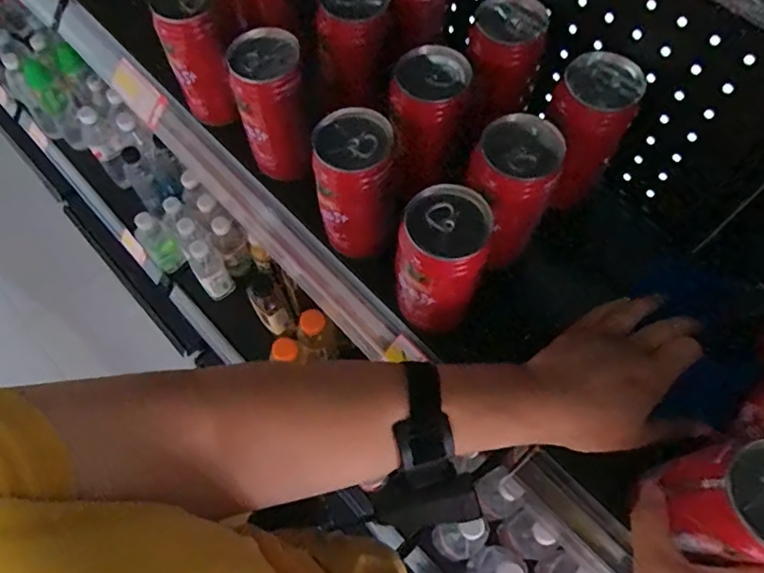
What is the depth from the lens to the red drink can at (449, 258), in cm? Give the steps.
Edges: (455, 184), (426, 331)
Real span across the line of sight: about 11.1 cm
Span in pixels = sqrt((455 - 426)^2 + (331 - 184)^2) = 150 px
Focal length: about 550 px
Depth = focal length * real span / span in pixels = 550 * 11.1 / 150 = 40.7 cm
